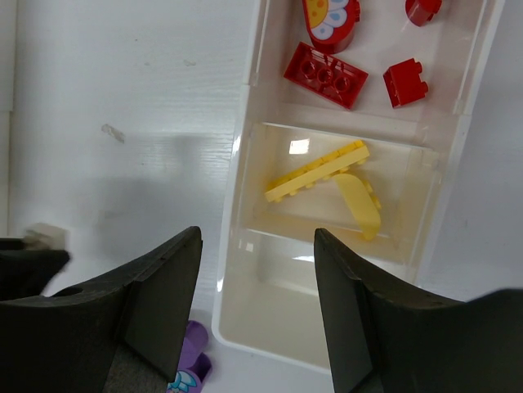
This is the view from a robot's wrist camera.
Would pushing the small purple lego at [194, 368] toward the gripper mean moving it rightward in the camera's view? Yes
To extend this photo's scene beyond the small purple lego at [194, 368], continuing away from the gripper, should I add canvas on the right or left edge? Left
